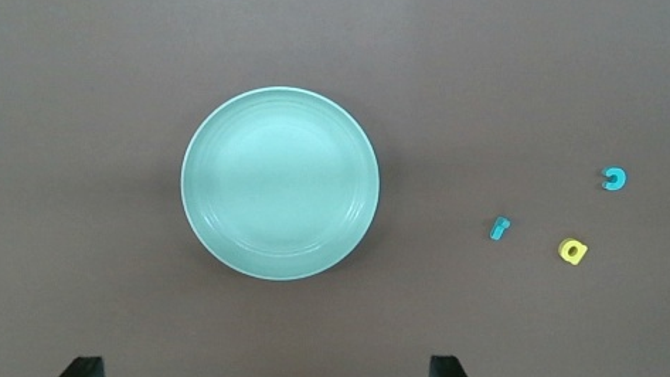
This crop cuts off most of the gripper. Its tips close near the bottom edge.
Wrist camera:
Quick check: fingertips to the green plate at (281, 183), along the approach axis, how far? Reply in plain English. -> The fingertips would draw level with the green plate at (281, 183) after a forward move of 16.1 inches.
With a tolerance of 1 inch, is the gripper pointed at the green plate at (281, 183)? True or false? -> true
